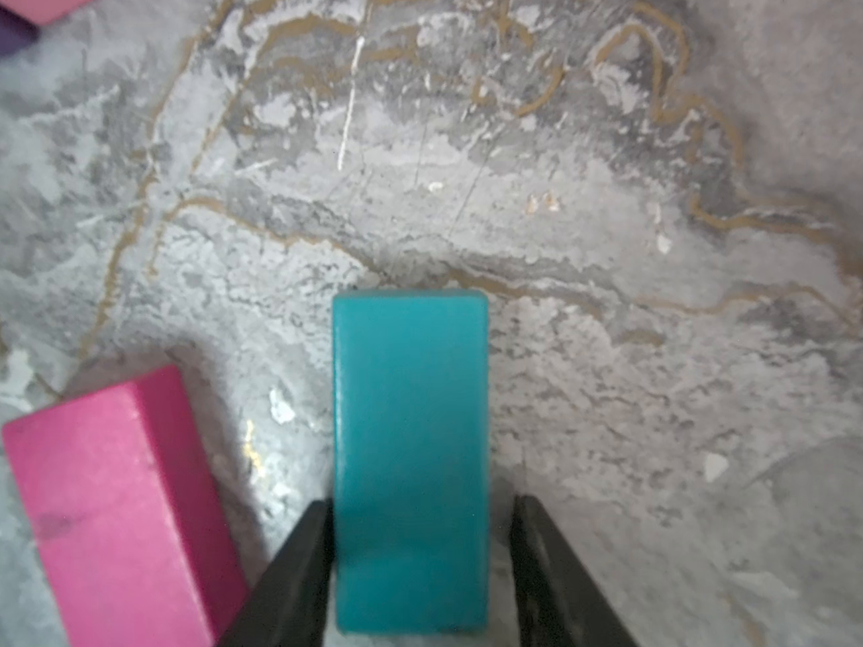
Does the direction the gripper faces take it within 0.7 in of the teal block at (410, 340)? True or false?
false

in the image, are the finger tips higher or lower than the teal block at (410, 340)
lower

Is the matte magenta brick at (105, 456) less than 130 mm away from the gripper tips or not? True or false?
true

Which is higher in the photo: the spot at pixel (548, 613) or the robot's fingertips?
the robot's fingertips

